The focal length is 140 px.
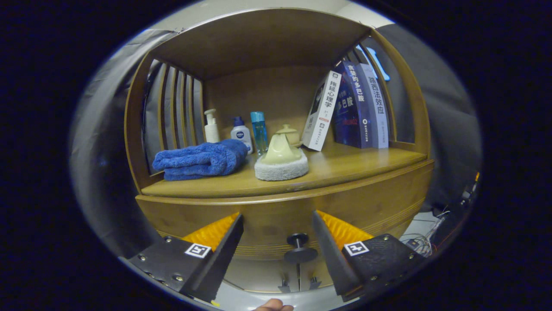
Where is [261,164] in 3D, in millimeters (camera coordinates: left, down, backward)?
(23, 5, -178)

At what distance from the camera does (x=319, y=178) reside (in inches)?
6.28

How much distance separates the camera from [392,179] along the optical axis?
0.450 feet

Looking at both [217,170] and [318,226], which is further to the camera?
[217,170]

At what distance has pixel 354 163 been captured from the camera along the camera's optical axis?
199mm

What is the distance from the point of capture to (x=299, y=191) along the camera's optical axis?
15.1cm

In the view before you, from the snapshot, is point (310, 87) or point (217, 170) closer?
point (217, 170)

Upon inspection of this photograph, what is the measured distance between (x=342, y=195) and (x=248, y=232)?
0.119 m

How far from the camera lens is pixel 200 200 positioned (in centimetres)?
15.0

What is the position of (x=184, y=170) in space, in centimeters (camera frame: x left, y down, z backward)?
(16.2, 1.8, -20.2)

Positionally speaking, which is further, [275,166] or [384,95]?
[384,95]

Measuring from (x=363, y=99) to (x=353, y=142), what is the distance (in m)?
0.132

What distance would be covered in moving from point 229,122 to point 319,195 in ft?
1.491

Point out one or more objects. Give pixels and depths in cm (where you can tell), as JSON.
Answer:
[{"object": "countertop", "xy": [345, 166], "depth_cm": 19.0}, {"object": "small lidded pot", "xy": [289, 132]}, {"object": "drawer knob", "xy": [299, 246]}, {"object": "folded blue towel", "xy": [200, 160], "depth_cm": 19.9}]

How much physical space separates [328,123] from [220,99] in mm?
406

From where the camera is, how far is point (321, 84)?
363mm

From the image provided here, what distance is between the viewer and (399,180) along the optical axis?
138mm

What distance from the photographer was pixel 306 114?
47.5cm
